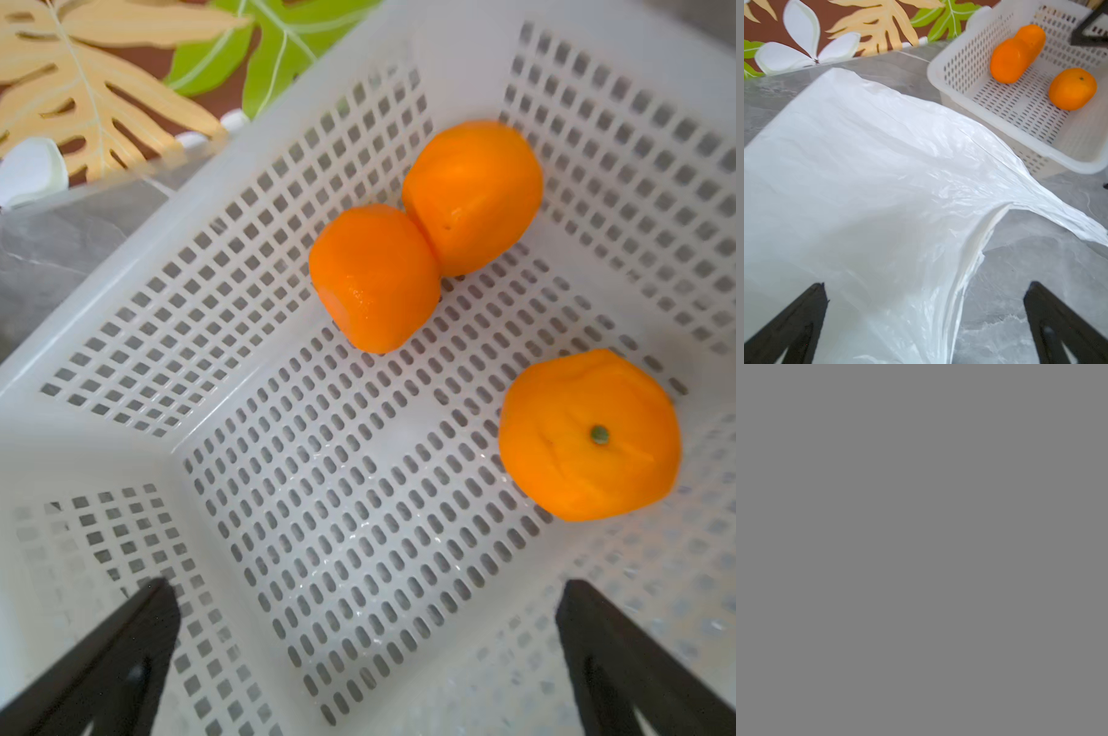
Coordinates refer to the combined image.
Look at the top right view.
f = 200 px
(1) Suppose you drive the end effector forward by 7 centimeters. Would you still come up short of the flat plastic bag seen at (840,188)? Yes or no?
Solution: yes
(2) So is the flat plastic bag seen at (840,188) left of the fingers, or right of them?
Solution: left
